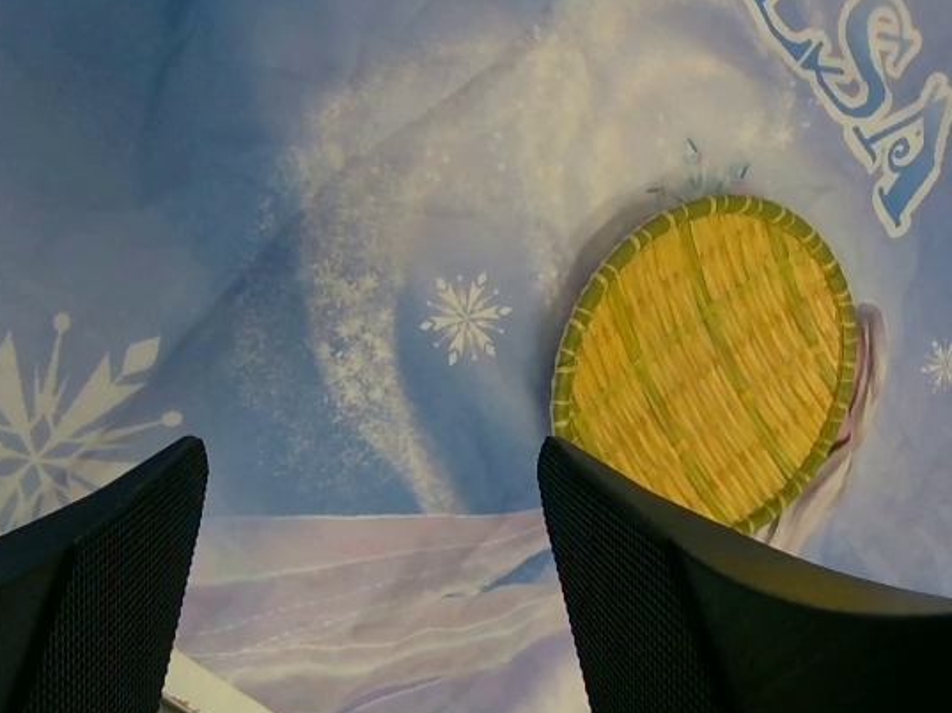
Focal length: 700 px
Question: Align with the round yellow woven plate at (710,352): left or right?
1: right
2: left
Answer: 1

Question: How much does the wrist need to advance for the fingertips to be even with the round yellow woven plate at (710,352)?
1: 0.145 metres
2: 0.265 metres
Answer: 1

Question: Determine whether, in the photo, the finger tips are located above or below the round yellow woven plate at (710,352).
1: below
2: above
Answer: 1

